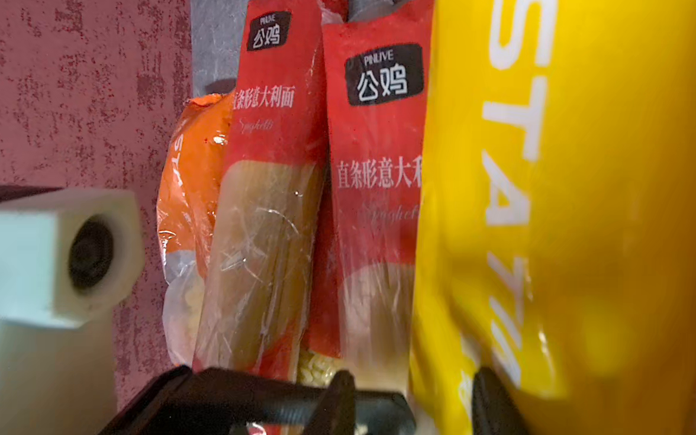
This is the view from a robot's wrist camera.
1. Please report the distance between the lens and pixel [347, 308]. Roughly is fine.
201 mm
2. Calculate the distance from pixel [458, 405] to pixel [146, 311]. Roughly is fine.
593 mm
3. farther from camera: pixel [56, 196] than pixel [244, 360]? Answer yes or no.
No
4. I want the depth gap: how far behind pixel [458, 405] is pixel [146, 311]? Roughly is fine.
508 mm
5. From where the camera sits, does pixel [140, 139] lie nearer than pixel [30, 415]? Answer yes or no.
No
